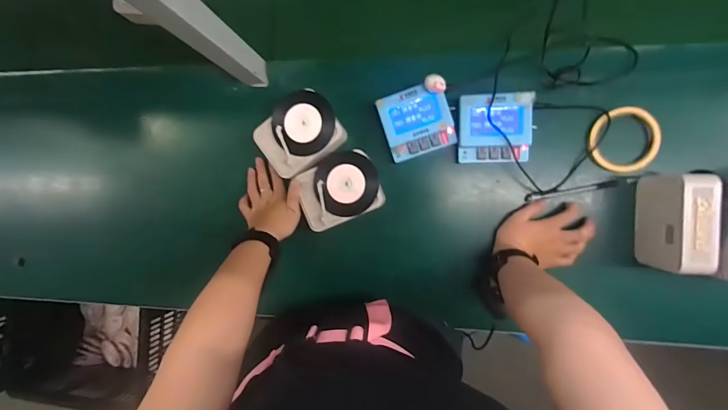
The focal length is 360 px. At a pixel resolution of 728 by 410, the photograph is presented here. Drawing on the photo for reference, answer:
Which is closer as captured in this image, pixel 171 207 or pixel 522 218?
pixel 522 218

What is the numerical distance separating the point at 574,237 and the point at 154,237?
31.61 inches

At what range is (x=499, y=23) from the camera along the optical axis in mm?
560

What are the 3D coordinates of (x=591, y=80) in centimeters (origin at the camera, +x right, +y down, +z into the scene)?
(33.9, -18.6, 53.6)

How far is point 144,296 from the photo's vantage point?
77.3 centimetres

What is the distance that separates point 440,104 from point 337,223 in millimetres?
238

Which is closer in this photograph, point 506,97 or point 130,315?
point 506,97

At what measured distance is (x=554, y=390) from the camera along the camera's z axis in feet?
0.997

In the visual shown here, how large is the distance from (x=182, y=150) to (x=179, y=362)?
0.575 meters

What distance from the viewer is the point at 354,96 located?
2.210 feet

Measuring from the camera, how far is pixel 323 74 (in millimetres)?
664

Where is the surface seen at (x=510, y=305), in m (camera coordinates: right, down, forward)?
(0.174, 0.119, 0.426)

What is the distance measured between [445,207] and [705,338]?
75.3 cm

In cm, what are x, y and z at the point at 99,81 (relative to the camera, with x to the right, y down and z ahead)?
(-49.2, -23.0, 66.8)

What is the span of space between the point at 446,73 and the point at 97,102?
2.152ft

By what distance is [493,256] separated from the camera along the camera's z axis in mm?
536

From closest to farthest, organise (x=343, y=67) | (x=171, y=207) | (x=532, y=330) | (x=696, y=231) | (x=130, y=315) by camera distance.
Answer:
(x=532, y=330), (x=696, y=231), (x=343, y=67), (x=171, y=207), (x=130, y=315)

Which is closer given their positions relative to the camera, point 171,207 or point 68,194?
point 68,194

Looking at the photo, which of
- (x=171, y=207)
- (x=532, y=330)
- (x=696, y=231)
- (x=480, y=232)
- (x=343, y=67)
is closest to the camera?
(x=532, y=330)

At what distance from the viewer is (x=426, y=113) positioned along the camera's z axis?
541mm

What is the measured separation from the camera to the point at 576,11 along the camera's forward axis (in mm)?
556

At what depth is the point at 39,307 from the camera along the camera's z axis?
123.6 cm

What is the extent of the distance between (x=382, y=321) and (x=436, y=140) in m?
0.279
